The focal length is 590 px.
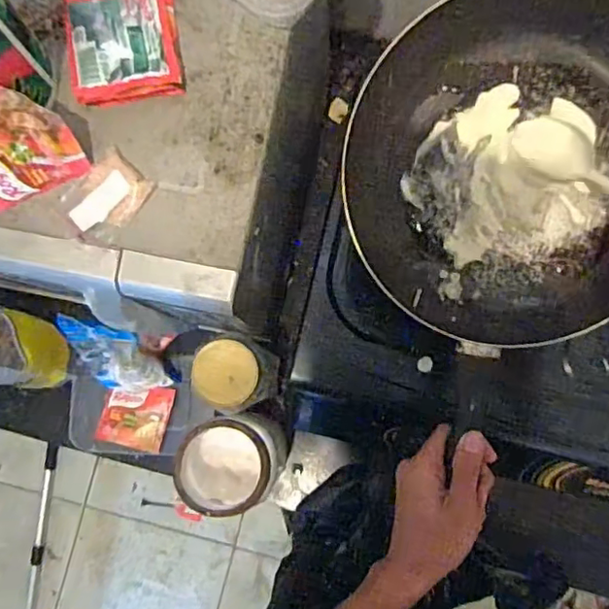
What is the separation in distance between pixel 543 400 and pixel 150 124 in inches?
17.51

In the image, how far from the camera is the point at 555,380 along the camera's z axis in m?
0.579

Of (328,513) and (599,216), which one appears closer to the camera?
(599,216)

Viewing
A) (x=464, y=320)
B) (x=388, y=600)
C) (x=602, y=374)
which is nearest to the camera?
(x=388, y=600)

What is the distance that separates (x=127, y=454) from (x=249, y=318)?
245mm

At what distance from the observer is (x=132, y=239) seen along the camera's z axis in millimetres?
443

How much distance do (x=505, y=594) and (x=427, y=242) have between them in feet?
1.372

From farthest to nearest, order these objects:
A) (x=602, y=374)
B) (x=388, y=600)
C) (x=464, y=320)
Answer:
(x=602, y=374), (x=464, y=320), (x=388, y=600)

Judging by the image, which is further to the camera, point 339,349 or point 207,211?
point 339,349

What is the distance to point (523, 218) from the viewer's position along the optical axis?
1.514 ft

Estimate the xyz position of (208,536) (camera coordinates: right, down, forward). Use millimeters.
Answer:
(-246, 597, 1471)

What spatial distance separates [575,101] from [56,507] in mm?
1490

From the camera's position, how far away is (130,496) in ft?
4.867

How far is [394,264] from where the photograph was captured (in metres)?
0.485

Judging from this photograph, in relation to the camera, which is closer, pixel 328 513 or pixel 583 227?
pixel 583 227

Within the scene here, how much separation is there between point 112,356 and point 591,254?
47.9cm

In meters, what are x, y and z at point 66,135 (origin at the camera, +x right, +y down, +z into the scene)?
(-0.162, -0.114, 0.424)

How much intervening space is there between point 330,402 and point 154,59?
0.359 m

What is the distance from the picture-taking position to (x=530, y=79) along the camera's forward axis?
1.479 feet

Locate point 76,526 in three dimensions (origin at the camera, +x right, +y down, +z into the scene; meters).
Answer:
(-0.584, 0.572, 1.487)

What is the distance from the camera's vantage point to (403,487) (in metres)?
0.468

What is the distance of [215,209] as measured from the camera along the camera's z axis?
44.4 centimetres

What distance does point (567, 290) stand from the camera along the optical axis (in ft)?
1.547
